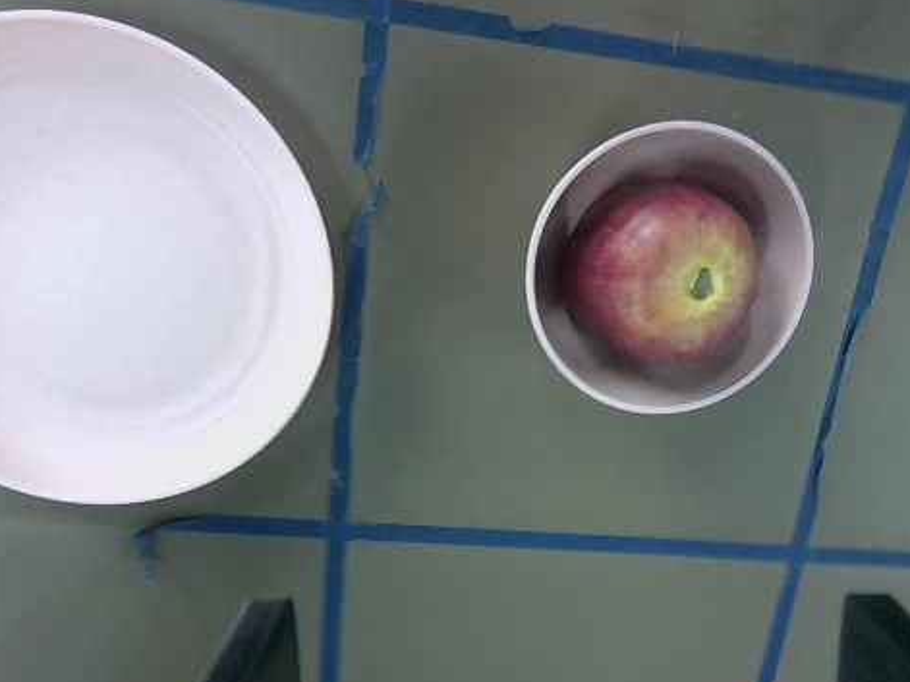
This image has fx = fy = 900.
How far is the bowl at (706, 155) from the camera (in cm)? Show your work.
True span ≈ 12.0 cm
Opposite edges: (669, 120), (669, 412)
Span in the image = 412 - 120 = 292 px
Depth = focal length · true span / span in the image = 900 · 12.0 / 292 = 37.0 cm
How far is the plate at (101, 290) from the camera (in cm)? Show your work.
True span ≈ 20.0 cm
Opposite edges: (99, 18), (99, 503)
Span in the image = 503 - 18 = 485 px
Depth = focal length · true span / span in the image = 900 · 20.0 / 485 = 37.1 cm
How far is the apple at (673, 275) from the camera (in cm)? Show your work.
True span ≈ 7.8 cm
Opposite edges: (575, 227), (746, 312)
Span in the image = √((746 - 575)² + (312 - 227)²) = 191 px
Depth = focal length · true span / span in the image = 900 · 7.8 / 191 = 36.8 cm
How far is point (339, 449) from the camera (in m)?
0.431
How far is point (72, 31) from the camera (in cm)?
33.4
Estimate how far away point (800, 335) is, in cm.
44.4
